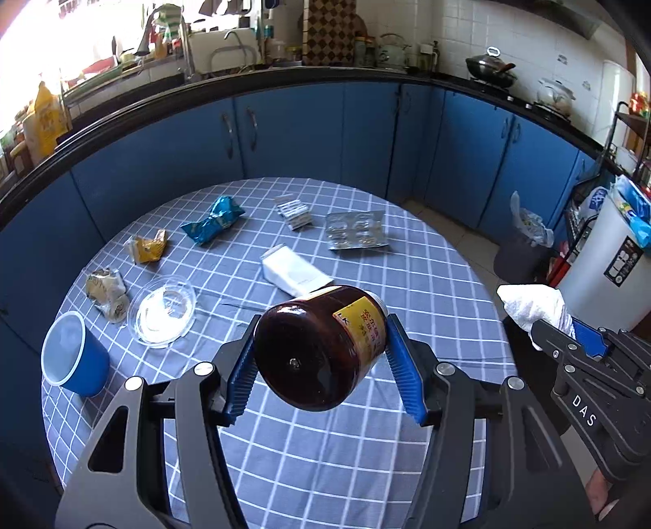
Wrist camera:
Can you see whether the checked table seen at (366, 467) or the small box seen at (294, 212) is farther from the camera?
The small box.
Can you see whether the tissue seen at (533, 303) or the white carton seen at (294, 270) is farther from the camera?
The white carton.
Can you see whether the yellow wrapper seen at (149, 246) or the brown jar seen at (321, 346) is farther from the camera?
The yellow wrapper.
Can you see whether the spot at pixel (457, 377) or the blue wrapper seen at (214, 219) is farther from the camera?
The blue wrapper seen at (214, 219).
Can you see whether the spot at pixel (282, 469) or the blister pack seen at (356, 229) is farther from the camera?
The blister pack seen at (356, 229).
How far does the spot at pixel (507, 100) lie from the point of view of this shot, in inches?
Its depth is about 32.7in.
